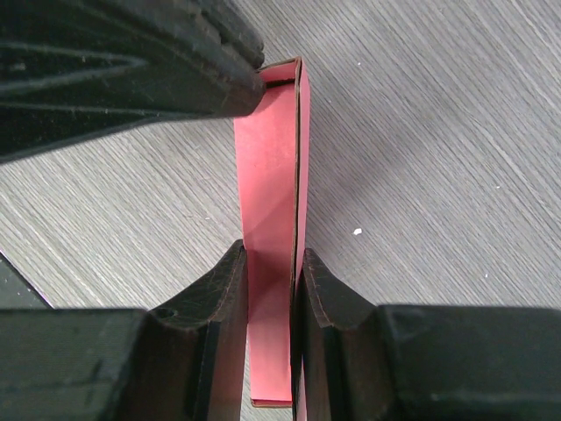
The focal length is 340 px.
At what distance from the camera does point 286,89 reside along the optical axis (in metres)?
0.112

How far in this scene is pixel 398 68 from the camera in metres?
0.190

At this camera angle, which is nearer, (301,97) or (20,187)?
(301,97)

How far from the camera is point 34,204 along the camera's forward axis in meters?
0.220

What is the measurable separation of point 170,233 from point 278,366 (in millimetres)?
116

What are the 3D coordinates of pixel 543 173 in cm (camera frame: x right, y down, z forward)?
(14.8, -2.1, 19.3)

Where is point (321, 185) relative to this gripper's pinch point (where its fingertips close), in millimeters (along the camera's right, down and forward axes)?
(26, -33, 54)

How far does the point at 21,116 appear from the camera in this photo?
7.5 centimetres

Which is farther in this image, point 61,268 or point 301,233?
point 61,268

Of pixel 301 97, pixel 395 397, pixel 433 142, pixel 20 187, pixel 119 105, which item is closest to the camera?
pixel 395 397

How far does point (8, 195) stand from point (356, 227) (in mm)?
223

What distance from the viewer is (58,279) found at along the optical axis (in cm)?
22.7

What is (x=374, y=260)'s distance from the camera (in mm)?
208

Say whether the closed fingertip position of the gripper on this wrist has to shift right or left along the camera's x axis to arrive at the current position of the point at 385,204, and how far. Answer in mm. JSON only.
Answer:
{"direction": "right", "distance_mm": 64}

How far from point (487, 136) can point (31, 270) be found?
0.975 ft

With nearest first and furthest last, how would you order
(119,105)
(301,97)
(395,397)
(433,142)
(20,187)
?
1. (395,397)
2. (119,105)
3. (301,97)
4. (433,142)
5. (20,187)

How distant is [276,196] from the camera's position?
12.2cm

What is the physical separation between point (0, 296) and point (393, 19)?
0.998 ft

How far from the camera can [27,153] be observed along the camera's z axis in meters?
0.078

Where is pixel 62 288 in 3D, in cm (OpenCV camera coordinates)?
(-14.7, 5.3, 22.8)

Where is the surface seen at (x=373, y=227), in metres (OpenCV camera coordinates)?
(0.055, 0.010, 0.205)

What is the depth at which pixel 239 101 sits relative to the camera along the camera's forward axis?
0.090m

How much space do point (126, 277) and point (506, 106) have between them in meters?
0.250

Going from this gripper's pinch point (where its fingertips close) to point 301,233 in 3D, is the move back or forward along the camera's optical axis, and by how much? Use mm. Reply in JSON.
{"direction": "back", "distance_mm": 22}

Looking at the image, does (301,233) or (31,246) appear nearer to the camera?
(301,233)

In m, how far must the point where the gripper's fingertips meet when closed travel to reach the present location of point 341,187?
0.073

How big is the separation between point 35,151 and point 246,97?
0.052 meters
